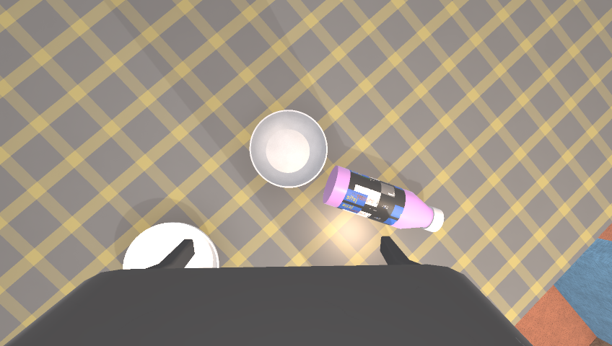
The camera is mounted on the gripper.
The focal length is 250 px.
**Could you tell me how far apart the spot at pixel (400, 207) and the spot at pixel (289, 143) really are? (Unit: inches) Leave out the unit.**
6

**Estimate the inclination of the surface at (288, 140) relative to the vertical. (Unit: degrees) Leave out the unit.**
90

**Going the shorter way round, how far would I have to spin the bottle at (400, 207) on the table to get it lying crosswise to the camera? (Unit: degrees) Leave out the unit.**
19

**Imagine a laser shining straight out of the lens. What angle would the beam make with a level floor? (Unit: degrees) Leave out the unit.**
84

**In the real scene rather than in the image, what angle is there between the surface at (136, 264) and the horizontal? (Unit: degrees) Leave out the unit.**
54

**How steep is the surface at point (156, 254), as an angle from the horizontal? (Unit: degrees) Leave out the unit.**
0

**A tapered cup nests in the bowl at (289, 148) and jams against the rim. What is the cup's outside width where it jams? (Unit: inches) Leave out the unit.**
3

